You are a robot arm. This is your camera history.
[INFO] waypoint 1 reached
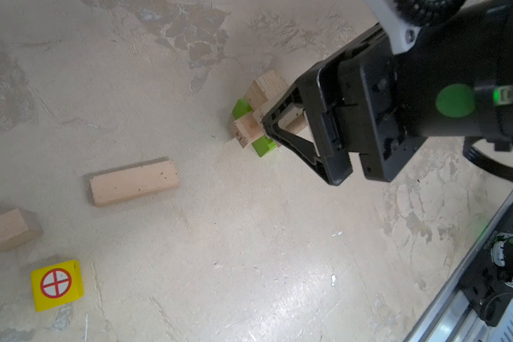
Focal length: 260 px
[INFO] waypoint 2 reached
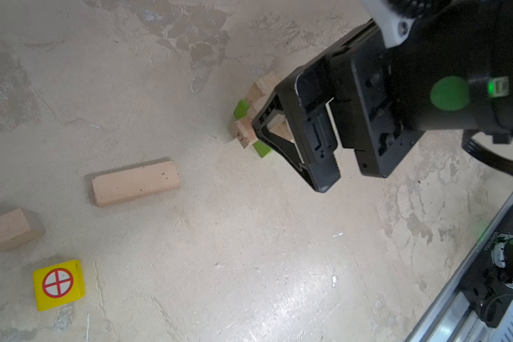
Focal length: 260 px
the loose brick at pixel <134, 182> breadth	3 centimetres
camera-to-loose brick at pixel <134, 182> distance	25 centimetres
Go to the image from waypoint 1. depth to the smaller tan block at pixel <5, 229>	20 centimetres
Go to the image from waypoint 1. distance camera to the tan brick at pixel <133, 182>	24 centimetres
